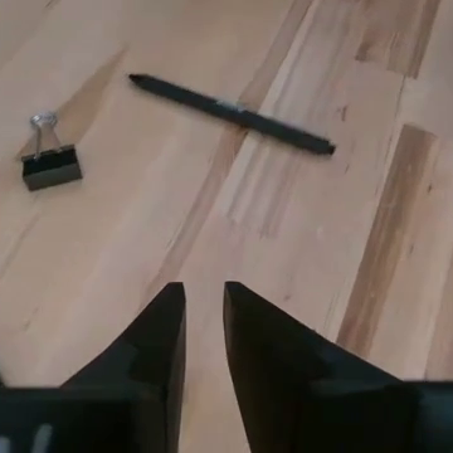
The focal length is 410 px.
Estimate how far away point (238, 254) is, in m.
0.225
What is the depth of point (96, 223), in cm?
23.4
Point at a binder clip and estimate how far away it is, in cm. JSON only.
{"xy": [52, 169], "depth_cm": 23.5}
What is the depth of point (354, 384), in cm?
5.7
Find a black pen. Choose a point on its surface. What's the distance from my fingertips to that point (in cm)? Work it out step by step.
Where the fingertips would meet: pixel (208, 295), depth ≈ 10.9 cm
Black pen: pixel (217, 107), depth ≈ 25.9 cm
Forward = object depth − fingertip depth = 25.9 − 10.9 = 15.0 cm
Right of the fingertips ≈ 2.0 cm
Down from the fingertips ≈ -9.4 cm
Straight-line distance = √(forward² + right² + down²) = √(15.0² + 2.0² + (-9.4)²) = 17.8 cm
